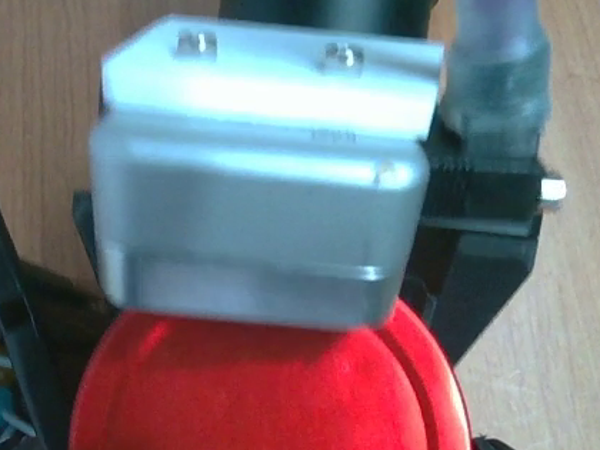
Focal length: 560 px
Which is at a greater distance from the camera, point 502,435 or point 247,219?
point 502,435

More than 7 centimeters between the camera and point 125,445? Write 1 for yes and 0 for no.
1

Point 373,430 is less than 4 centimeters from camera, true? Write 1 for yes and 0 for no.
0

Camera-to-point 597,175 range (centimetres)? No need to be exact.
23

